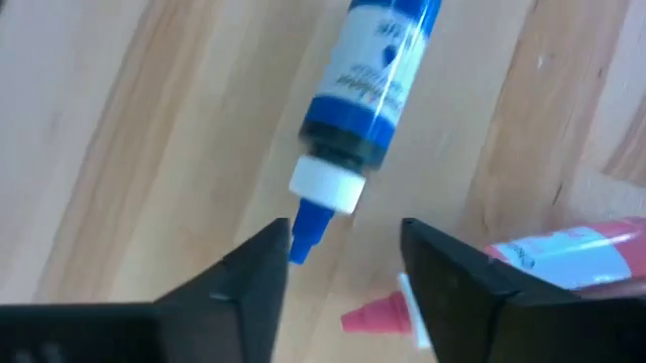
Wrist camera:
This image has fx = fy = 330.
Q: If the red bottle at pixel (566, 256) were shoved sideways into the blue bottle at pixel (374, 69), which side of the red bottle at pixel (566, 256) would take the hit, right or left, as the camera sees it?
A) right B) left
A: B
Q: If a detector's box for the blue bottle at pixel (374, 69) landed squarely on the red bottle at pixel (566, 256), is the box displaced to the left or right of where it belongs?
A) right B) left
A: A
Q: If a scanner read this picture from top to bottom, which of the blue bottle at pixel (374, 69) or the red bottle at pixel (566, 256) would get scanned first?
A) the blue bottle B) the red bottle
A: A
